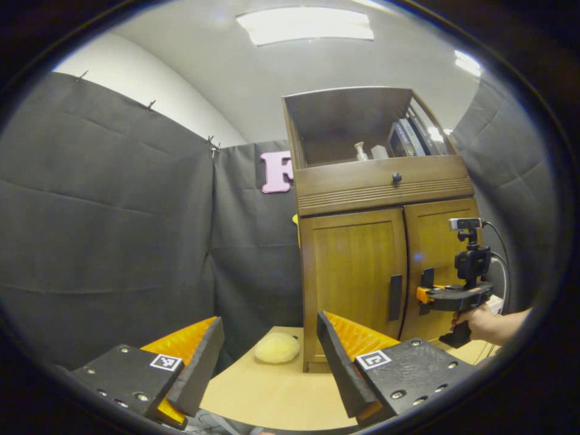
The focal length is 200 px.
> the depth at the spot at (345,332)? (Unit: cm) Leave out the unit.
10.1
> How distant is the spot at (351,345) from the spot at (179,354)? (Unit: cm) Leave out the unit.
9.7
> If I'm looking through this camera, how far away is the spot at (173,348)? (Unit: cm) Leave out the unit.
6.9
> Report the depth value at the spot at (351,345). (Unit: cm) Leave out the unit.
8.5
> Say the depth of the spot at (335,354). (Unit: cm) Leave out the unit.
8.1
